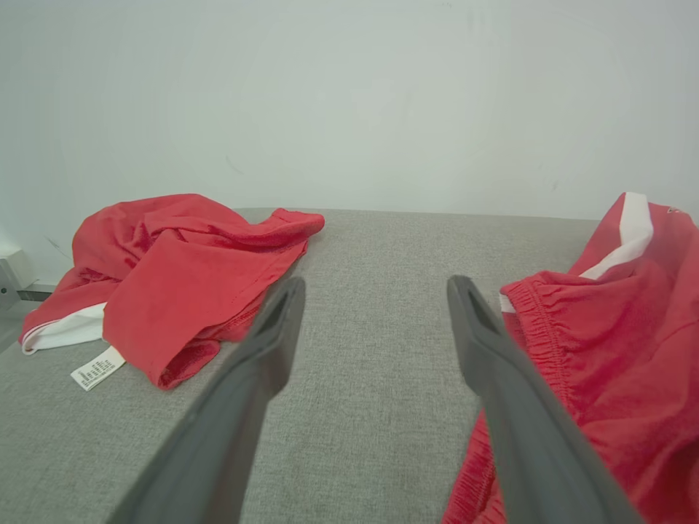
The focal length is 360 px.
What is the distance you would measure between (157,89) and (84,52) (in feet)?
0.453

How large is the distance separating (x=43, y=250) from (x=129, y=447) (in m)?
0.864

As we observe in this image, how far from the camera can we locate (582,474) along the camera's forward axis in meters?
0.057

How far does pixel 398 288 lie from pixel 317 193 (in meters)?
0.411

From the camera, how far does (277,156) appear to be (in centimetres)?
66.8

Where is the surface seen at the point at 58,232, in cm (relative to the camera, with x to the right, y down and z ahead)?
(-64.8, -6.5, 81.1)

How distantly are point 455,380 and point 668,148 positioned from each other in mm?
637

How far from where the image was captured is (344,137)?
2.084 feet

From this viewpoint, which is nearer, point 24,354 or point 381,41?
point 24,354

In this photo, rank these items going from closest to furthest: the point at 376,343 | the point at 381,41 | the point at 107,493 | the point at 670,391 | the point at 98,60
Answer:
1. the point at 670,391
2. the point at 107,493
3. the point at 376,343
4. the point at 381,41
5. the point at 98,60

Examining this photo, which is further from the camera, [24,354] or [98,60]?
[98,60]

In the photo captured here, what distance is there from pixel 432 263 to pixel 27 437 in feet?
1.110

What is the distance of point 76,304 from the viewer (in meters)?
0.322

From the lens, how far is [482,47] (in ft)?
1.792

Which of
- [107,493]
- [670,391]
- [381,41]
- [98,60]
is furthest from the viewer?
[98,60]

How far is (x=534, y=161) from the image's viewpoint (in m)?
0.607

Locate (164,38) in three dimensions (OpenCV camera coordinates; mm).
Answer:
(-307, -371, 608)

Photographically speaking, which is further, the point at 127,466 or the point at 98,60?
the point at 98,60

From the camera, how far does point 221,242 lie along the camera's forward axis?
338 mm

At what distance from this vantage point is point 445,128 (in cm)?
60.5

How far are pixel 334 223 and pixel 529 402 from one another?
40.6 centimetres

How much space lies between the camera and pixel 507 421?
0.074m

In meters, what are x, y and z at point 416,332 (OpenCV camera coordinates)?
(0.052, 0.055, 0.272)
